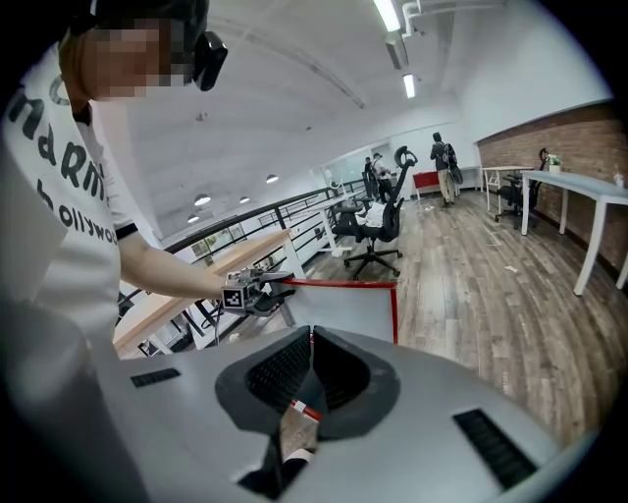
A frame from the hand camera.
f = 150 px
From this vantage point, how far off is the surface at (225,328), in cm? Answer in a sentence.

The depth of the surface at (225,328) is 127.0 cm.

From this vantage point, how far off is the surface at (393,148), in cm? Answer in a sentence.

The depth of the surface at (393,148) is 385.4 cm.

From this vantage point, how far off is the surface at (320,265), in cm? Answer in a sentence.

The depth of the surface at (320,265) is 205.2 cm.

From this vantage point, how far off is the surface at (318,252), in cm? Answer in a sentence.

The depth of the surface at (318,252) is 248.4 cm.

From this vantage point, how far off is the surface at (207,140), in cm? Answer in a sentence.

The depth of the surface at (207,140) is 279.8 cm.

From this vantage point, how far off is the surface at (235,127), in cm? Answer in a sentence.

The depth of the surface at (235,127) is 291.3 cm.

